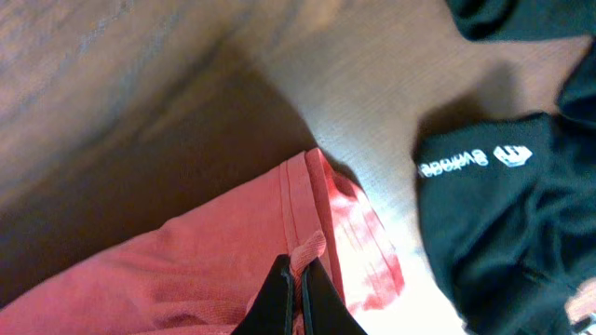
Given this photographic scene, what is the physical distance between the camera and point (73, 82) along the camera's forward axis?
0.17 metres

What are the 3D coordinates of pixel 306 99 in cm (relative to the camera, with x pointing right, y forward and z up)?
(0.7, 19.3, 4.3)

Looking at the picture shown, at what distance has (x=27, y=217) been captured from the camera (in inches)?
7.67

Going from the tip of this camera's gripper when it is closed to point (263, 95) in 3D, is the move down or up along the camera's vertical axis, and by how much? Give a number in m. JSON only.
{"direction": "up", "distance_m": 0.079}

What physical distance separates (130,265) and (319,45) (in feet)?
0.63

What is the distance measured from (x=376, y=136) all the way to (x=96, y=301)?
22.6cm

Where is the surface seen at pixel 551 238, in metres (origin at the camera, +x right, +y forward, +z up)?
(0.208, 0.242, -0.059)

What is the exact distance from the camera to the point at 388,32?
18.3 cm

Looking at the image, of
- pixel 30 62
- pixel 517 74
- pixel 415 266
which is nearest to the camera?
pixel 30 62

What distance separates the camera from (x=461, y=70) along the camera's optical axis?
0.661ft

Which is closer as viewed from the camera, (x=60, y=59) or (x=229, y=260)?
(x=60, y=59)

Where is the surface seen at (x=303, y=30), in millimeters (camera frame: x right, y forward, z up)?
(5, 175, 79)

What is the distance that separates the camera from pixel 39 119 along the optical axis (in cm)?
17.1

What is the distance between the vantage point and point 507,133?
19.8 centimetres

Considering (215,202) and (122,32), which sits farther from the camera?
(215,202)

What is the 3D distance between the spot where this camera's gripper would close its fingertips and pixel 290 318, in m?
0.03

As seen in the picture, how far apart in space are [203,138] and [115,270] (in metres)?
0.11

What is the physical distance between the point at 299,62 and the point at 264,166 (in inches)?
2.82

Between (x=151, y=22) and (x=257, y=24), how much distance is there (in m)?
0.06

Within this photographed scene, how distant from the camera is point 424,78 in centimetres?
20.0

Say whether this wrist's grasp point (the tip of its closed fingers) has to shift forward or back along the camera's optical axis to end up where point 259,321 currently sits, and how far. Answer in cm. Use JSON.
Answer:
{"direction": "back", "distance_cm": 3.8}

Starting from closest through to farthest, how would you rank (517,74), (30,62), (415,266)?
(30,62) < (517,74) < (415,266)

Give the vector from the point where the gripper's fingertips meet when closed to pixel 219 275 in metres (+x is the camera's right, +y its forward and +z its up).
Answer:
(-0.052, 0.112, -0.040)

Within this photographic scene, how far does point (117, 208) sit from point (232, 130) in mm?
95

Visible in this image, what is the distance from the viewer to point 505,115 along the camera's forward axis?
0.731 ft

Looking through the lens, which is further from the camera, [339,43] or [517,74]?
[517,74]

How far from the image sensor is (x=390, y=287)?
262mm
